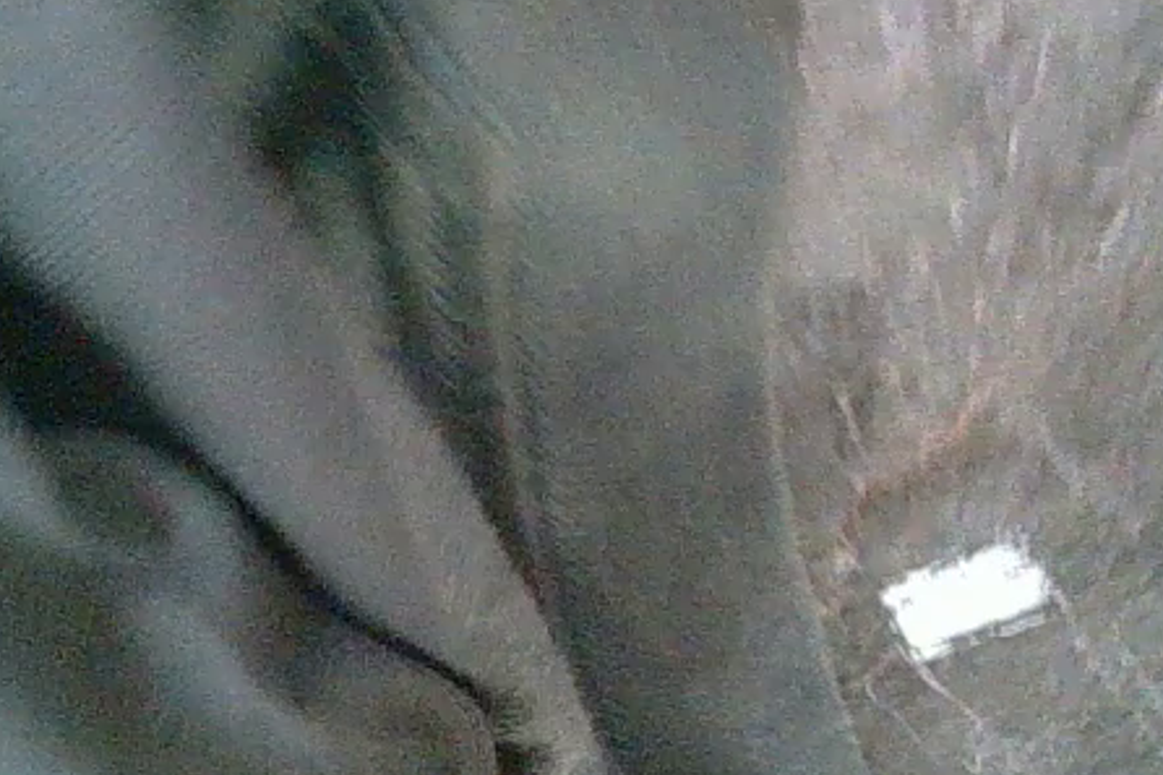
The depth of the small white tag is 10 centimetres.
Straight-line distance, the grey fabric near (6,661) to the small white tag near (997,591): 10 centimetres.
The z-distance from the camera to the grey fabric near (6,661) is 11 centimetres.
